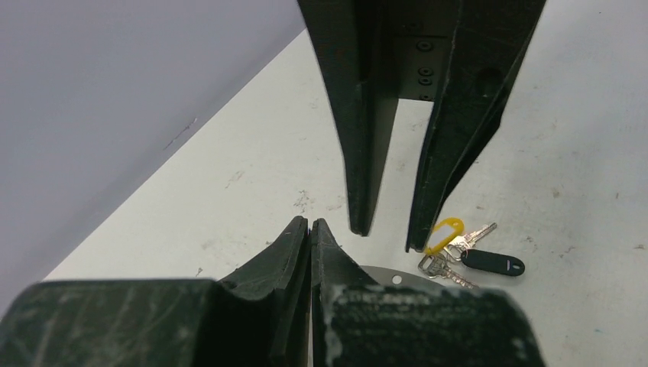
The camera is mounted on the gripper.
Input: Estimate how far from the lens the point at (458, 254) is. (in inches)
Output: 11.7 in
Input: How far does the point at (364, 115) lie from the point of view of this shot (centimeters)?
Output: 13.0 cm
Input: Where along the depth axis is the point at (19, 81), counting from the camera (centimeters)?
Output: 47.5 cm
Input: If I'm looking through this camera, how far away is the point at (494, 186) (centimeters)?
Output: 33.0 cm
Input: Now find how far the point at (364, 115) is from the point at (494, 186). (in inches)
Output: 10.0 in
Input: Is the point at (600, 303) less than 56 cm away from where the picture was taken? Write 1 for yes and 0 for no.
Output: 1
